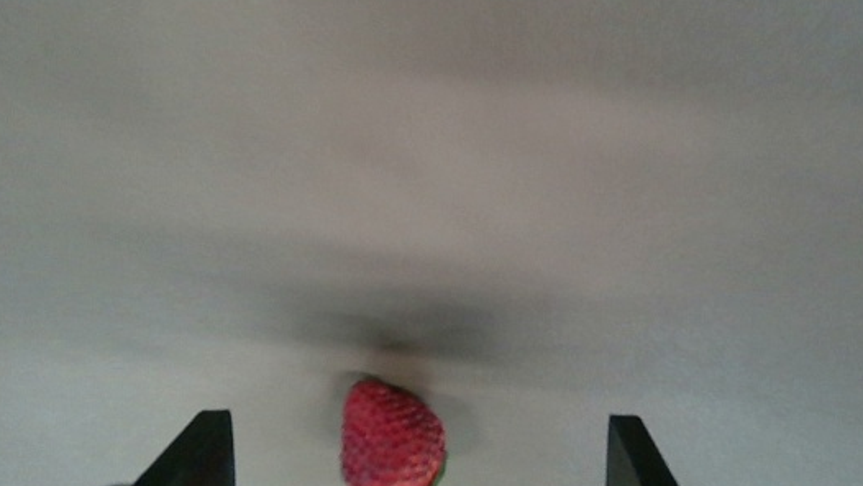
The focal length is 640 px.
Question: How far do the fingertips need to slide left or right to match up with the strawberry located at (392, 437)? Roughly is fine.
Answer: 1 cm left

